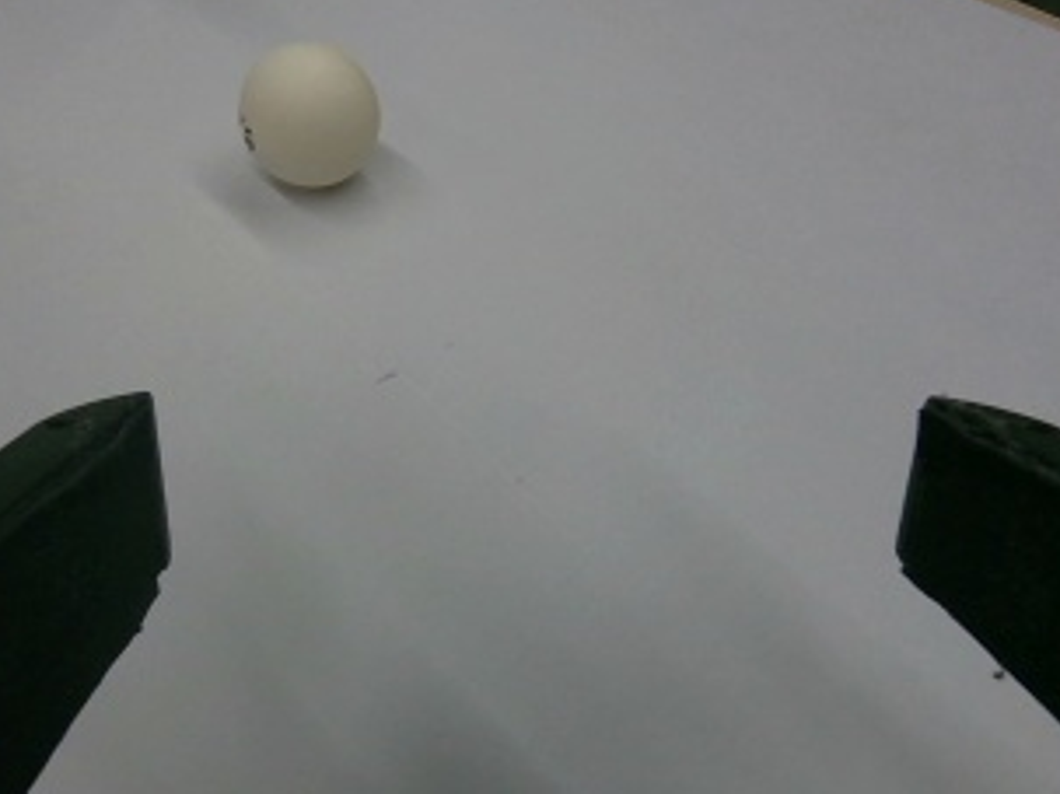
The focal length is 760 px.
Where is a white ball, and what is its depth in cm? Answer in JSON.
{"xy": [313, 110], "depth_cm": 20.5}
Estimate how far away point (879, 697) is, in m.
0.154
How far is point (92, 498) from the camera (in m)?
0.073
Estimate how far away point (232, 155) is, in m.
0.235
